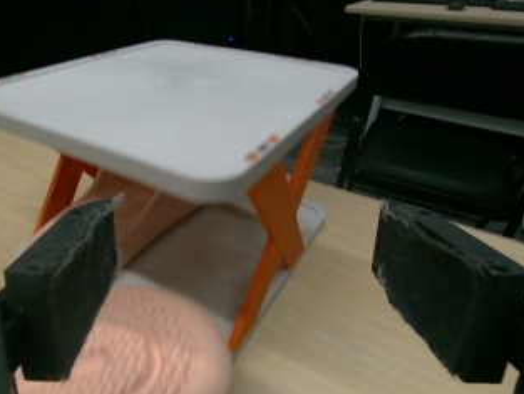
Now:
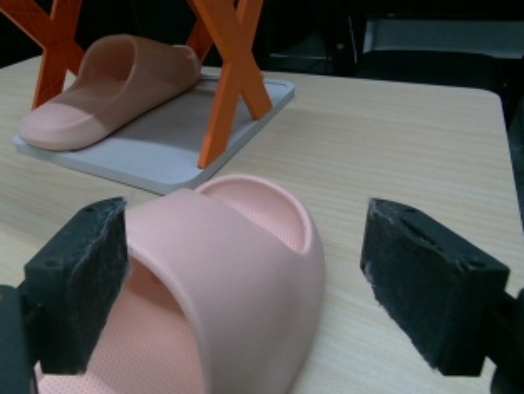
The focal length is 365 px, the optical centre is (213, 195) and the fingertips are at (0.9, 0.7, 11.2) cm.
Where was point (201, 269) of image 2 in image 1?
out of view
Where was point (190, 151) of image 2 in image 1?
[216, 316]
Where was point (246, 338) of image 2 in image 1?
out of view
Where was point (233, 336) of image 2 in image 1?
out of view
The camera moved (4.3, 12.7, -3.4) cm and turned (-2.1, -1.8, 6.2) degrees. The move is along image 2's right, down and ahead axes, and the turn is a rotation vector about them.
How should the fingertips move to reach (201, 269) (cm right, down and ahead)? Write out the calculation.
In image 1: out of view, so can't triangulate
Estimated depth ≈ 12.5 cm
Right of the camera = (x - centre x) * depth / focal length = (201 - 213) * 12.5 / 365 = -0.4 cm
Down from the camera = (y - centre y) * depth / focal length = (269 - 195) * 12.5 / 365 = 2.5 cm
From the fingertips = (right, down, depth) - fingertips = (-0.4, 2.5, 12.5) - (0.9, 0.7, 11.2) = (-1.3, 1.8, 1.3) cm
Would closing now pinch that exact spot? no
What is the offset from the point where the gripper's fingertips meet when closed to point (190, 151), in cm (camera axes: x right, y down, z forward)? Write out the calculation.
In image 1: (216, 316)
Lens distortion: small
Corrected for the turn = (216, 316) rotated by (2.1, 1.8, -6.2) degrees = (240, 300)
Parallax in y = 300 - 151 = 149 px
Pixels from centre = 300 - 195 = 105 px
Depth = (focal length * move down - pixels from centre * move ahead) / parallax = (365 * 12.7 - 105 * (-3.4)) / 149 = (4635.5 - (-357)) / 149 = 4992.5 / 149 = 33.5 cm
Right of the camera = (x - centre x) * depth / focal length = (190 - 213) * 33.5 / 365 = -2.1 cm
Down from the camera = (y - centre y) * depth / focal length = (151 - 195) * 33.5 / 365 = -4.0 cm
From the fingertips = (right, down, depth) - fingertips = (-2.1, -4.0, 33.5) - (0.9, 0.7, 11.2) = (-3.0, -4.7, 22.3) cm
Would closing now pinch that exact spot? no
